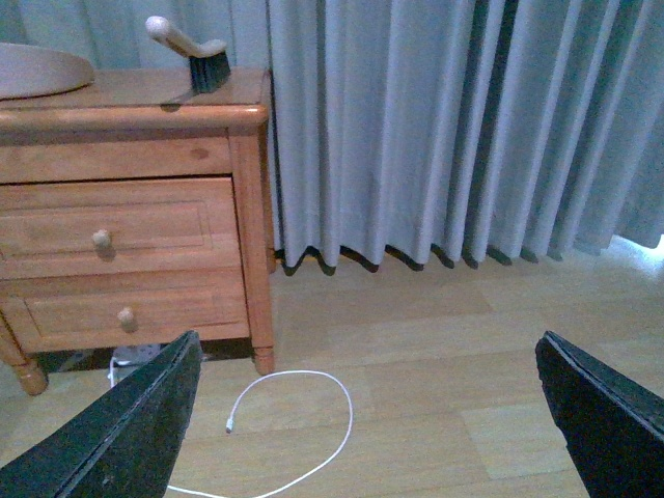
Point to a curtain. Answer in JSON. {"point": [467, 125]}
